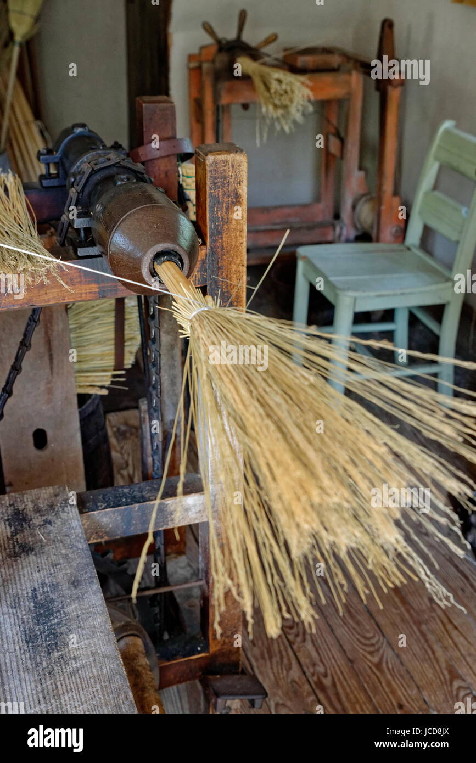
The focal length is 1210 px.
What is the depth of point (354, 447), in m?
1.757
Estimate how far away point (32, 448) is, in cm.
258.7
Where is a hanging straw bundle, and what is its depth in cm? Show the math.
Location: (101, 342)
Opposite edges: (94, 393), (107, 299)
Apparent size = √((107 - 94)² + (393 - 299)²) = 95 px
Actual size ≈ 22.0 cm
Depth = focal length × actual size / apparent size = 1210 × 22.0 / 95 = 280.2 cm
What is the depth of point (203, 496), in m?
2.283
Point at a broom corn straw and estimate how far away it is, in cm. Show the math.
Location: (278, 95)
Opposite edges: (247, 56), (296, 122)
Apparent size = √((296 - 247)² + (122 - 56)²) = 82 px
Actual size ≈ 26.4 cm
Depth = focal length × actual size / apparent size = 1210 × 26.4 / 82 = 389.6 cm
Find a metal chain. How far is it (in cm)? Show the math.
Location: (154, 387)
Opposite edges: (154, 295), (157, 477)
Apparent size = √((157 - 154)² + (477 - 295)²) = 182 px
Actual size ≈ 35.7 cm
Depth = focal length × actual size / apparent size = 1210 × 35.7 / 182 = 237.3 cm
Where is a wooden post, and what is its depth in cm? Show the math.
Location: (233, 292)
Opposite edges: (222, 144), (222, 670)
Apparent size = 670 - 144 = 526 px
Actual size ≈ 90.5 cm
Depth = focal length × actual size / apparent size = 1210 × 90.5 / 526 = 208.2 cm
